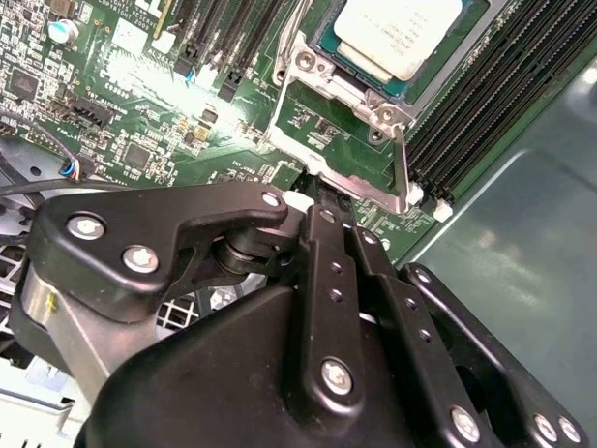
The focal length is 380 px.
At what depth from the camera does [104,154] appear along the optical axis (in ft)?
0.648

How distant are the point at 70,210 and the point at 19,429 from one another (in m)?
0.180

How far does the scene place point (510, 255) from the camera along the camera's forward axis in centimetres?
17.4

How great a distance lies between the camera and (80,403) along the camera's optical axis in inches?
7.11

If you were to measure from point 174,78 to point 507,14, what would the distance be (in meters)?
0.152

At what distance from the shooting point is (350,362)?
7.0cm

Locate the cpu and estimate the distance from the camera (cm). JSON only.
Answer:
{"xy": [406, 28], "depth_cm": 16.1}

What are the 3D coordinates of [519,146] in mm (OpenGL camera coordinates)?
(113, 40, -196)

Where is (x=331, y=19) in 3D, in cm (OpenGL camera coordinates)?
(1.4, 8.8, -16.3)

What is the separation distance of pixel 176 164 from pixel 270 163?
50 mm

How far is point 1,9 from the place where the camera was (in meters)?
0.160

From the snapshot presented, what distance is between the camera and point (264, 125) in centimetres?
19.1

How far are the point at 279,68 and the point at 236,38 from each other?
23 millimetres

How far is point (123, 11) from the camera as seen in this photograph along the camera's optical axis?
16.2cm

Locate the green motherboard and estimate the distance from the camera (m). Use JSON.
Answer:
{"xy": [141, 96], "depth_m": 0.182}

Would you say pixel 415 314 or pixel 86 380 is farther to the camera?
pixel 415 314

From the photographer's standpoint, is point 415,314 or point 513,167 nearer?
point 415,314

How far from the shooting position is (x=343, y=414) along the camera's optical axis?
6.1cm

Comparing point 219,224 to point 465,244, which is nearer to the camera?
point 219,224
